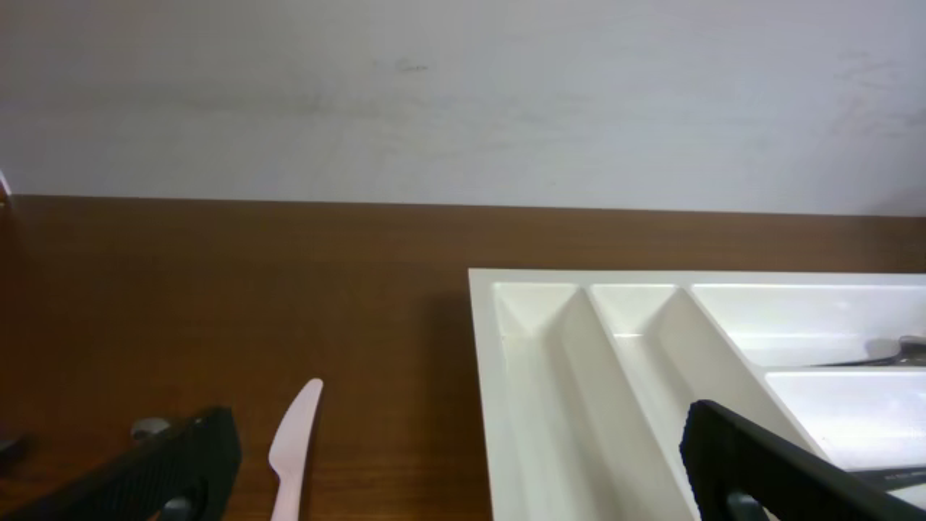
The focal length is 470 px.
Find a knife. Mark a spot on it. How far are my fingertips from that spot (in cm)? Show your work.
Where the fingertips would meet: pixel (460, 427), depth ~ 9.5 cm
Knife: pixel (294, 431), depth ~ 29.0 cm
Forward = object depth - fingertip depth = 29.0 - 9.5 = 19.5 cm
Right of the fingertips ~ -10.5 cm
Down from the fingertips ~ 7.2 cm
Straight-line distance = sqrt(forward**2 + right**2 + down**2) = sqrt(19.5**2 + (-10.5)**2 + 7.2**2) = 23.3 cm
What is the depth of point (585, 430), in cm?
31.0
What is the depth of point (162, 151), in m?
0.565
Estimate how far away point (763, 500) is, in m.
0.072
